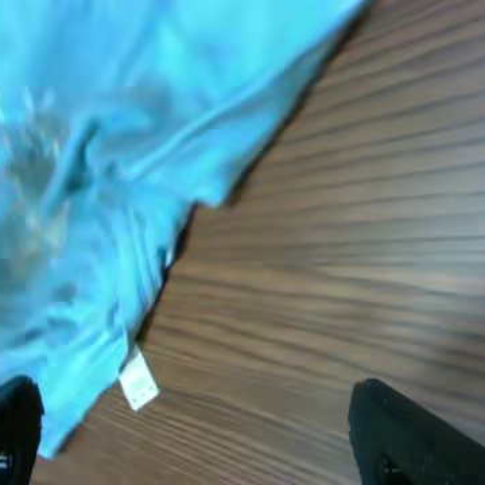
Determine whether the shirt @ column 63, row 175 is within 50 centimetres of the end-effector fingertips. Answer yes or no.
yes
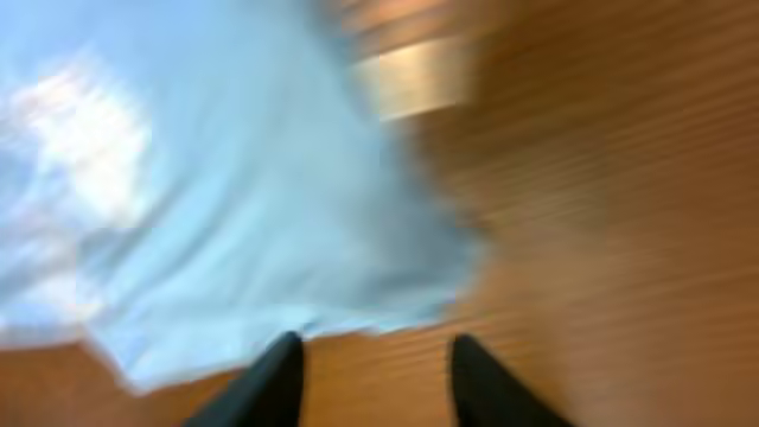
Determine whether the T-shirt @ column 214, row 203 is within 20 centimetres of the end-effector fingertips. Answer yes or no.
yes
